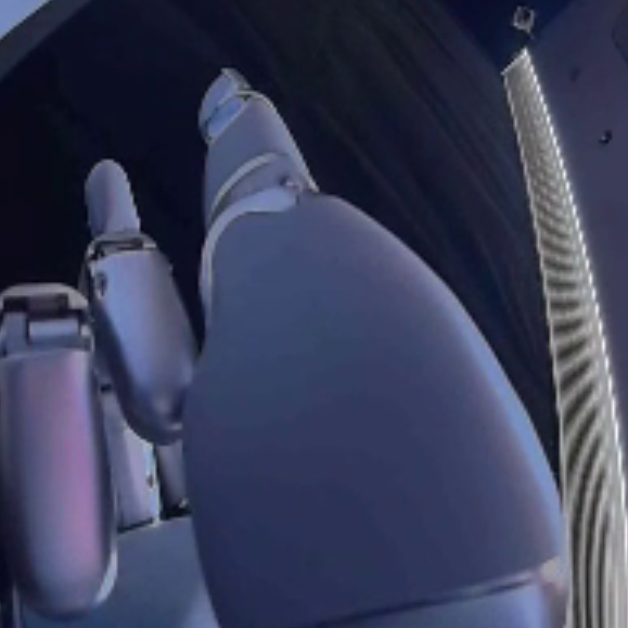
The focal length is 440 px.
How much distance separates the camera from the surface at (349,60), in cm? about 127.2 centimetres
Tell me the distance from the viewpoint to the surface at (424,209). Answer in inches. about 49.4 inches
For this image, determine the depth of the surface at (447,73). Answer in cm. about 189.3 centimetres
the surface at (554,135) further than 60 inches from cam yes
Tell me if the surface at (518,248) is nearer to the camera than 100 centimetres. no
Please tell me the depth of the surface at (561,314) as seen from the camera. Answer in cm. about 160.9 centimetres
